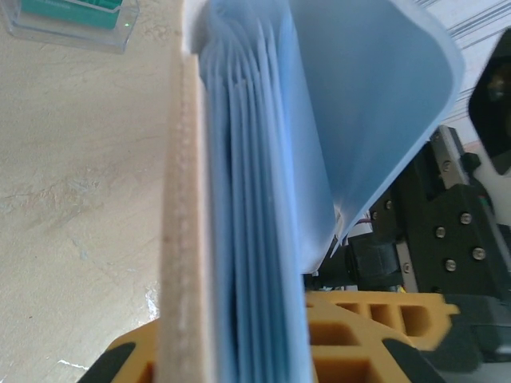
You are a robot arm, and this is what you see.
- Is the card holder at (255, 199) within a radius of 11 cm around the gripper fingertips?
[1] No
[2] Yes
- [2] Yes
